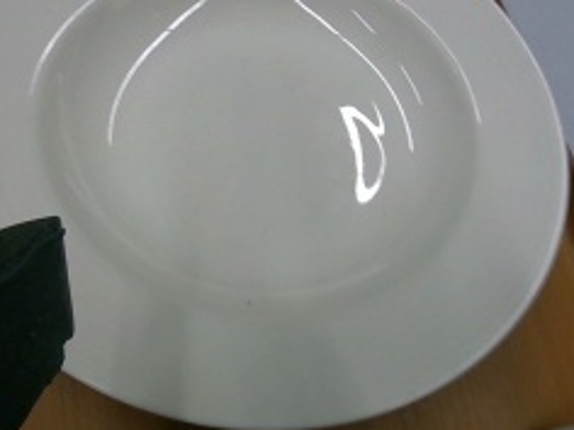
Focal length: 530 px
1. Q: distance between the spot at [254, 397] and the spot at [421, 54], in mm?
148 millimetres
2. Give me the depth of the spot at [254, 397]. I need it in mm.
139 millimetres
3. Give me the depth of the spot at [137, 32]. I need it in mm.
204 millimetres
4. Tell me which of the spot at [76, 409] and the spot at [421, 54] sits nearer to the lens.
The spot at [76, 409]
